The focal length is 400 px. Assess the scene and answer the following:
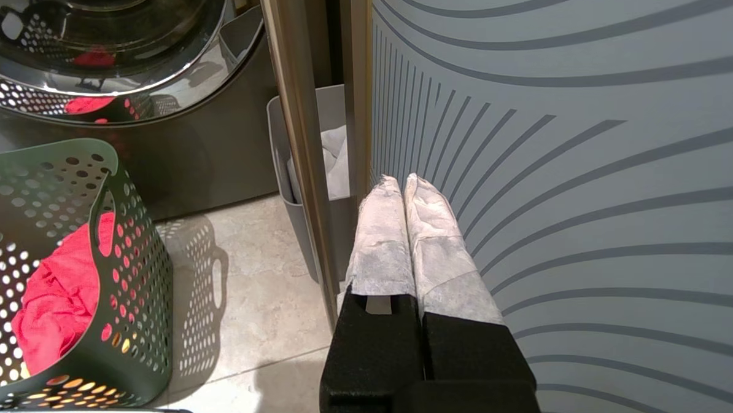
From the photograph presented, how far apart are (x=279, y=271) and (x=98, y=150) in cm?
39.1

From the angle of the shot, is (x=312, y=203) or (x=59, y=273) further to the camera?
(x=59, y=273)

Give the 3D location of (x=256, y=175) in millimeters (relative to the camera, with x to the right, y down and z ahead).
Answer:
(-239, -68, 862)

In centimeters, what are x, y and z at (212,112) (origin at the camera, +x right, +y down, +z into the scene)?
(-27.8, -17.0, 71.3)

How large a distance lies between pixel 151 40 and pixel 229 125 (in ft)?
0.62

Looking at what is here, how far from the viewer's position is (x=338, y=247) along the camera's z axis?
0.69 m

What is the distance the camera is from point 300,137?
290 mm

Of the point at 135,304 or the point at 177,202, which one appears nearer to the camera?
the point at 135,304

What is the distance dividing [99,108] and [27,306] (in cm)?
33.8

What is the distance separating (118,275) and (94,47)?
0.34 m

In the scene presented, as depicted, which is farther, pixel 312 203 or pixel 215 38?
pixel 215 38

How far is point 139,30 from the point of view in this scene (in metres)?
0.59

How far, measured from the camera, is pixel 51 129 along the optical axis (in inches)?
25.90

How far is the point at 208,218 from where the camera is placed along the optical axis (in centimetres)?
90.5

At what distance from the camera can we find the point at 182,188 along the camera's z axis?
82.6 centimetres

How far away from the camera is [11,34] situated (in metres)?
0.54

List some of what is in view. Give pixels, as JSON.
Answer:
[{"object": "striped panel", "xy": [590, 166]}]

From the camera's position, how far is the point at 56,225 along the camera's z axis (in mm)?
734
